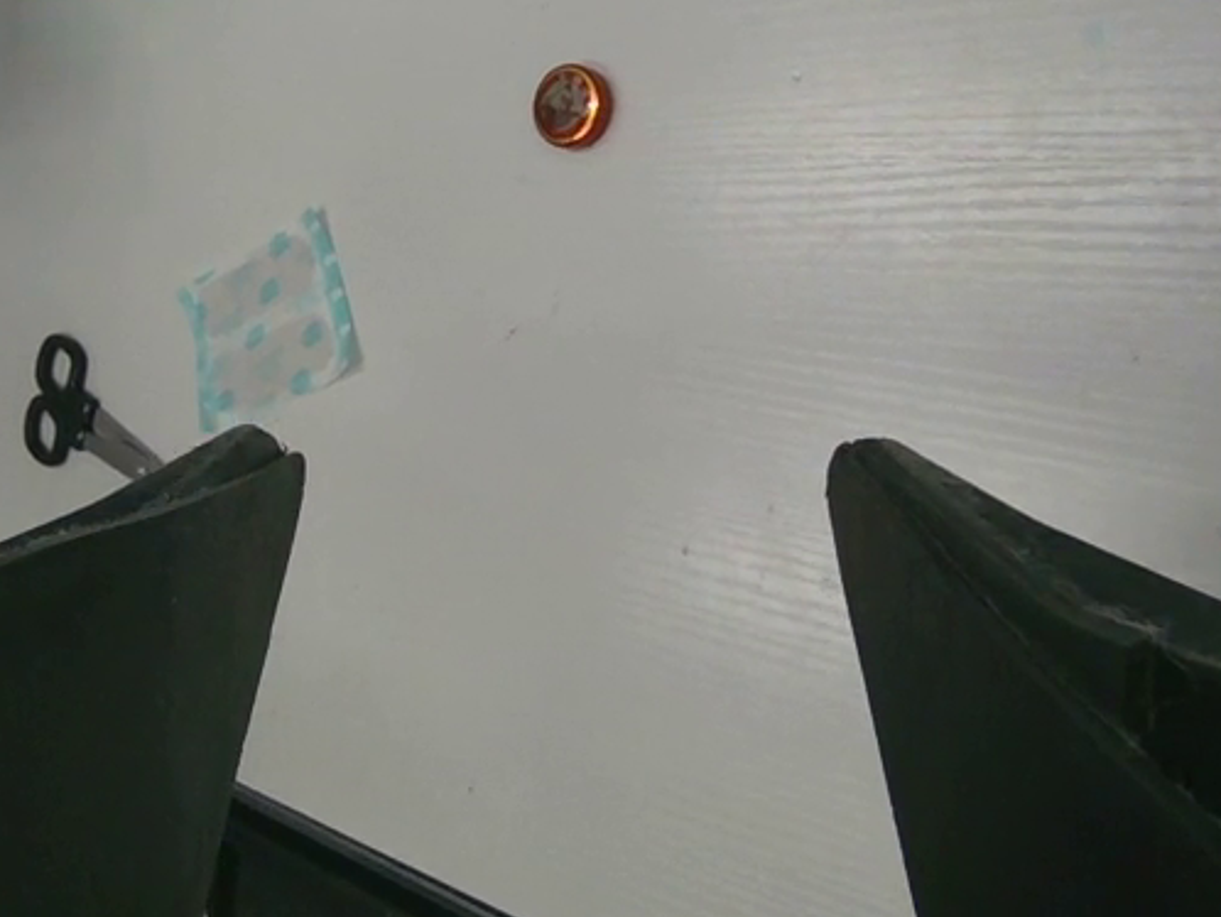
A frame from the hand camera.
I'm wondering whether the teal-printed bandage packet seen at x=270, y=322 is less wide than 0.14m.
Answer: Yes.
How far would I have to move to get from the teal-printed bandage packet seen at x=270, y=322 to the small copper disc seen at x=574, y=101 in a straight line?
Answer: 0.162m.
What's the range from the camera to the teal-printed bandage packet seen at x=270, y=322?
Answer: 0.413m.
